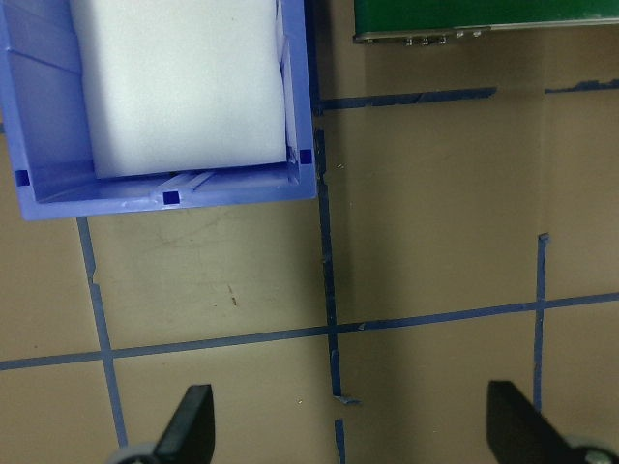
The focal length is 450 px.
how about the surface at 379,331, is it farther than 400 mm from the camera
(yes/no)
Yes
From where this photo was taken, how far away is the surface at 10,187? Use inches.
About 16.7 in
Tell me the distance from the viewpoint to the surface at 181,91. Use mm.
About 385 mm
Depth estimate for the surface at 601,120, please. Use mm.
About 459 mm
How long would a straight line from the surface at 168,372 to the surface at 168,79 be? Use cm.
About 29.8 cm
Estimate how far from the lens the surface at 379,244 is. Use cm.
About 46.7 cm
